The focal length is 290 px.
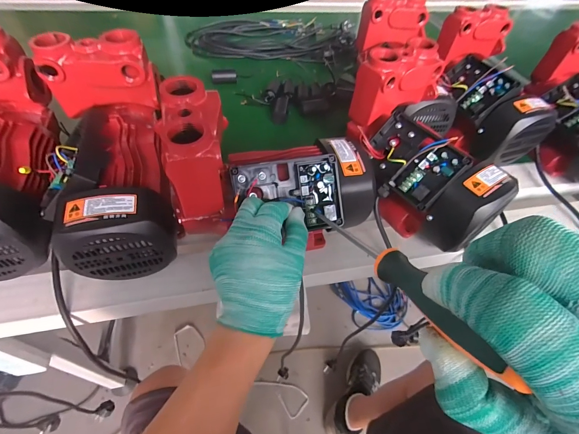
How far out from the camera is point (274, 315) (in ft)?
0.86

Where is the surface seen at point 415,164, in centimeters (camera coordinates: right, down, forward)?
(16.9, -7.0, 39.0)

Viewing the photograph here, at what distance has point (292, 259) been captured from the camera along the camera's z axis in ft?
0.92

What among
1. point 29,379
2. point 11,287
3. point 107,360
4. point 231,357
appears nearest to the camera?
point 231,357

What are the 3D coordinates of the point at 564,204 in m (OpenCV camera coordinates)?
(0.475, -0.021, 0.503)

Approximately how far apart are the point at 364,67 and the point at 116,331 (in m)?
0.99

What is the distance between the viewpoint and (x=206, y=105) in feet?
0.95

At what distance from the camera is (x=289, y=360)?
3.323 feet

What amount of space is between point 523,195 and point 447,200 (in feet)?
1.06

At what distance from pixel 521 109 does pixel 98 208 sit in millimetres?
630

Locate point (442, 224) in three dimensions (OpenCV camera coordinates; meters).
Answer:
(0.203, 0.010, 0.387)

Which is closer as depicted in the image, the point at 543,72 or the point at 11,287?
the point at 11,287

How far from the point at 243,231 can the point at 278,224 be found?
0.113 feet

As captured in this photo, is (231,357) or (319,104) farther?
(319,104)

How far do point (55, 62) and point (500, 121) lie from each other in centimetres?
65.0

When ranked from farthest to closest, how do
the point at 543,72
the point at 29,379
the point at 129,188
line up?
the point at 29,379, the point at 543,72, the point at 129,188

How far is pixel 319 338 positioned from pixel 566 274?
1.03 meters

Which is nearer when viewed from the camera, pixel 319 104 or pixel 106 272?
pixel 106 272

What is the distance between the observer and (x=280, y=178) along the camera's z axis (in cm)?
34.7

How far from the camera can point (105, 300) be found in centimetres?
37.3

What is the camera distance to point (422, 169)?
38.3cm

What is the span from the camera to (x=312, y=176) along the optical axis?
0.34 metres

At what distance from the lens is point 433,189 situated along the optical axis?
0.37m
